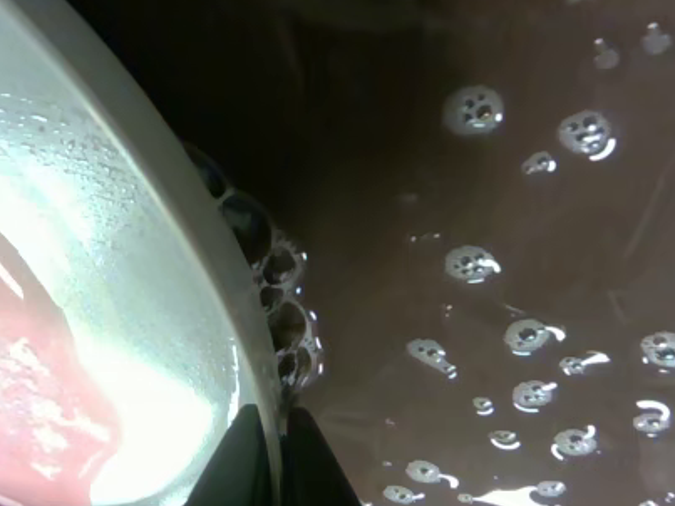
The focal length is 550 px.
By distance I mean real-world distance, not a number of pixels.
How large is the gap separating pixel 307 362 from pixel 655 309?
5.2cm

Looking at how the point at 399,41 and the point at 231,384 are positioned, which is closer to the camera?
the point at 399,41

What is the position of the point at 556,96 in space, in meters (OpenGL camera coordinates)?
(0.024, 0.018, -0.063)

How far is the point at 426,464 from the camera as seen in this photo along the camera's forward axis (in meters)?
0.104

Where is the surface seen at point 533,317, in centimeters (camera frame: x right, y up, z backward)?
(2.7, -0.9, -8.1)

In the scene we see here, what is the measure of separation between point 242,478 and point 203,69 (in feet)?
0.173

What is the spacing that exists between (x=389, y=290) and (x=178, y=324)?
0.041 metres

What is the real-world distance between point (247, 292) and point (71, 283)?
38mm

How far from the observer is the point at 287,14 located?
2.48 inches

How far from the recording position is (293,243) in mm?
82

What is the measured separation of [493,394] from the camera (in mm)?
91

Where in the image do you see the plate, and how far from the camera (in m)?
(103, 211), 0.087 m

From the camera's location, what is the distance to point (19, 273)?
10.0 centimetres

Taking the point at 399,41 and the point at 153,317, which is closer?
the point at 399,41

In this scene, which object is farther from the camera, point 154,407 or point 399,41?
point 154,407

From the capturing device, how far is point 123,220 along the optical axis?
8.7 cm

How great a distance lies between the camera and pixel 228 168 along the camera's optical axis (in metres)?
0.077

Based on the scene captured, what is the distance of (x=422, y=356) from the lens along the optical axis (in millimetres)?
89
